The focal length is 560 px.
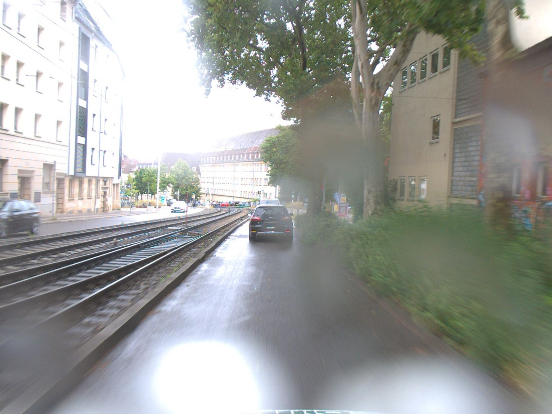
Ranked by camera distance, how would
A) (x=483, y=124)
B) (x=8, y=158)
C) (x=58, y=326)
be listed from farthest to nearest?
1. (x=8, y=158)
2. (x=483, y=124)
3. (x=58, y=326)

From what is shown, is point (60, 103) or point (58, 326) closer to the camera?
point (58, 326)

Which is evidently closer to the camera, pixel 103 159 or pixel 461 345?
pixel 461 345

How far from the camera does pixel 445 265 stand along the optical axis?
289 inches

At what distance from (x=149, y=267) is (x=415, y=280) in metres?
7.08

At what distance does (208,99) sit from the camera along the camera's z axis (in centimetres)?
3774

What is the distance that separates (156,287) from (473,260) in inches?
217

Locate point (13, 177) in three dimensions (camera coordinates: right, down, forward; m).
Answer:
(-16.85, -1.82, 35.75)

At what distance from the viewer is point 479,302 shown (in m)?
5.42

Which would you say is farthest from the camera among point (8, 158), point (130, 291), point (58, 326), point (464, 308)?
point (8, 158)

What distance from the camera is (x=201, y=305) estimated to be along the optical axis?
27.6 feet

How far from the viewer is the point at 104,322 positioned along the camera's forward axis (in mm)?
7353

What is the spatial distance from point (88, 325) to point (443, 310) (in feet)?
14.5

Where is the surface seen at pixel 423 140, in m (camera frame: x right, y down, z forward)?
(7.55, -3.26, 28.48)

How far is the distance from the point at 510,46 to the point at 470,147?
17.5 meters

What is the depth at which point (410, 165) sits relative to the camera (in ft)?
99.4

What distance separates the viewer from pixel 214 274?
12.4 meters

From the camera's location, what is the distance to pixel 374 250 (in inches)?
385

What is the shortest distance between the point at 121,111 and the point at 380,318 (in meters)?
65.2

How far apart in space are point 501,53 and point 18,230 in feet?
66.4

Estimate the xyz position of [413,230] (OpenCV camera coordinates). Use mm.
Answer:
(2042, 336, 8289)

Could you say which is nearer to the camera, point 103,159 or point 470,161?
point 470,161

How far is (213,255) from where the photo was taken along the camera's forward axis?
16.7 metres
